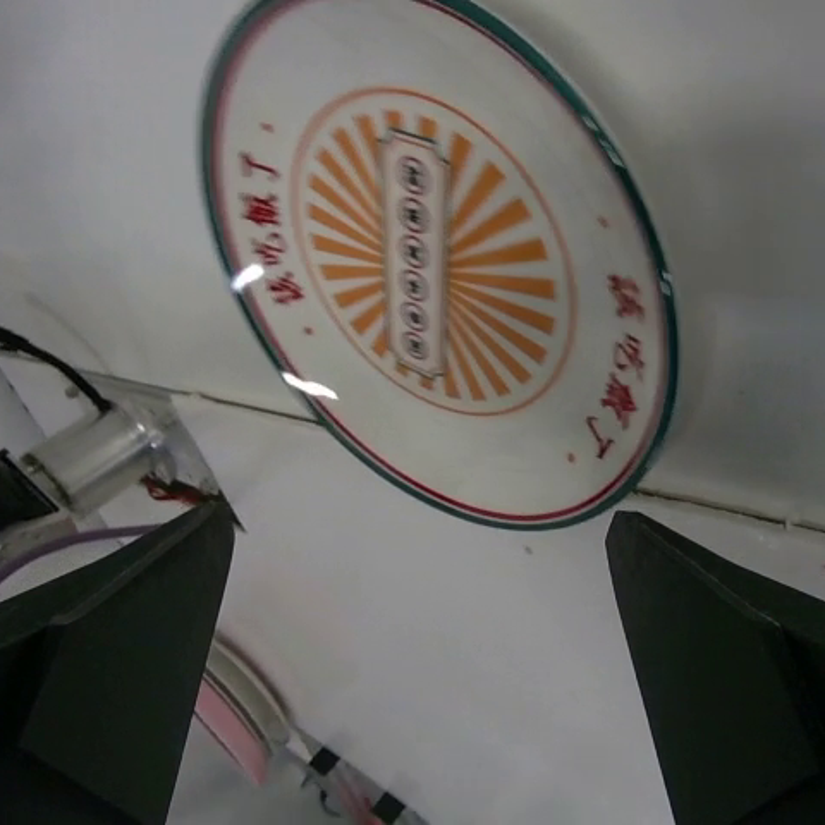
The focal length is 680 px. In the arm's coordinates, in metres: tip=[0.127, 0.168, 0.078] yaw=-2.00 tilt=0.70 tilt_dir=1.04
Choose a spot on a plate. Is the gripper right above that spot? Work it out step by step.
Plate: at (440, 250)
Spot straight below the gripper: (620, 318)
Gap right in the image ≈ -0.067 m
Gap up in the image ≈ -0.002 m
Image right, in the arm's axes = (cos(yaw), sin(yaw)) = (cos(-2.00), sin(-2.00)) = (-0.416, -0.909)
Image up, in the arm's axes = (-sin(yaw), cos(yaw)) = (0.909, -0.416)
Move = gap right × image right + gap up × image up = -0.067 × (-0.416, -0.909) + (-0.002) × (0.909, -0.416) = (0.026, 0.062) m
Goal = tip + move = (0.127, 0.168) + (0.026, 0.062) = (0.153, 0.230) m
Distance to move = √(0.026² + 0.062²) = 0.067 m
Lined up (within 0.02 m)? 0.067 ≥ 0.02, so no
